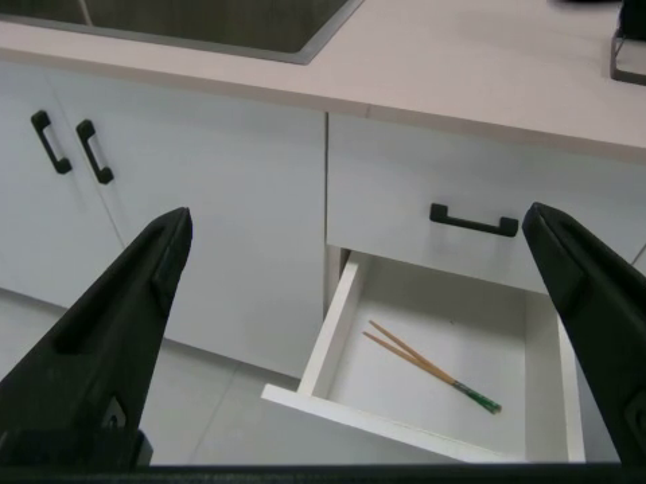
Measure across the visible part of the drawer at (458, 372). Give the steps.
Actual size: about 32.4 cm
Edges: (318, 340), (577, 400)
Size in the image = sqrt((577 - 318)^2 + (400 - 340)^2) = 266 px
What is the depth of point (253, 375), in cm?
103.0
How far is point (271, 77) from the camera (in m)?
0.499
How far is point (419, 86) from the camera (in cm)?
48.9
